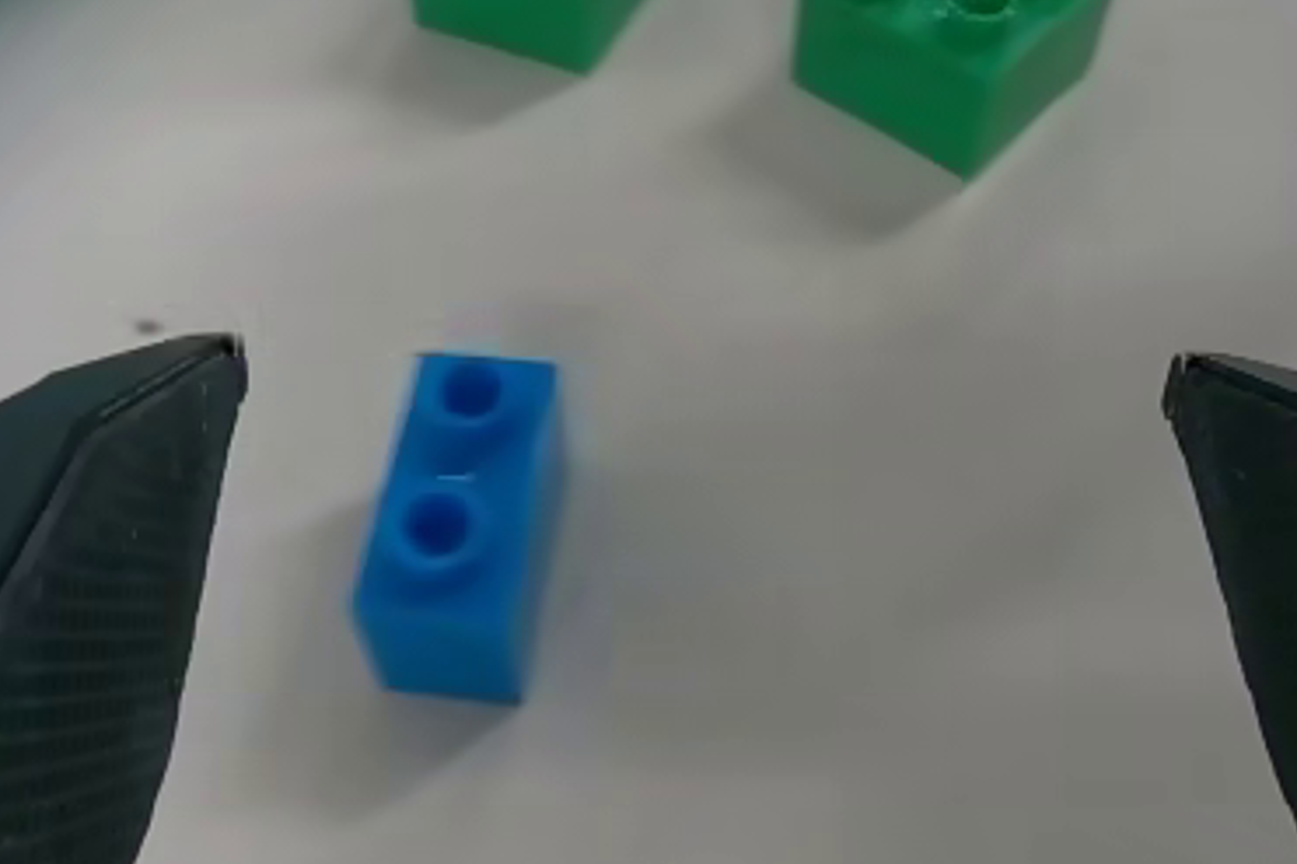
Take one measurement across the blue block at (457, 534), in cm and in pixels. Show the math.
Real span: about 3.5 cm
Opposite edges: (432, 693), (487, 358)
Span in the image = sqrt((487 - 432)^2 + (693 - 358)^2) = 339 px
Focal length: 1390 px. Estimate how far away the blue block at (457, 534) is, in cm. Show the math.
Depth = focal length * real span / span in the image = 1390 * 3.5 / 339 = 14.4 cm
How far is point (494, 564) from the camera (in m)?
0.134
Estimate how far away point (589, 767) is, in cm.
13.5
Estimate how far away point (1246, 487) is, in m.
0.092
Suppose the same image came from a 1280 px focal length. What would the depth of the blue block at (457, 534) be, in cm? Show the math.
Depth = focal length * real span / span in the image = 1280 * 3.5 / 339 = 13.2 cm
